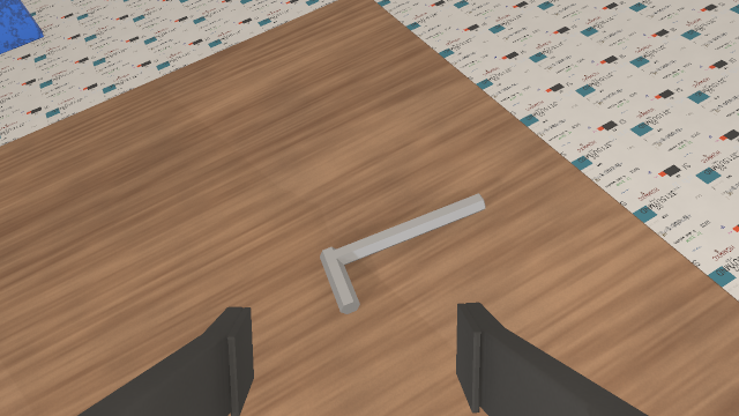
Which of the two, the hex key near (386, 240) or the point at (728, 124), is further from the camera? the point at (728, 124)
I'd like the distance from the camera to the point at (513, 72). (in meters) around 1.564m
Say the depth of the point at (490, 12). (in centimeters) around 177.2cm
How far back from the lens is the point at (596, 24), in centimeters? around 164.5cm
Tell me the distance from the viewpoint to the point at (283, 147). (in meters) around 0.328m
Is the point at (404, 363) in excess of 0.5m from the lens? no
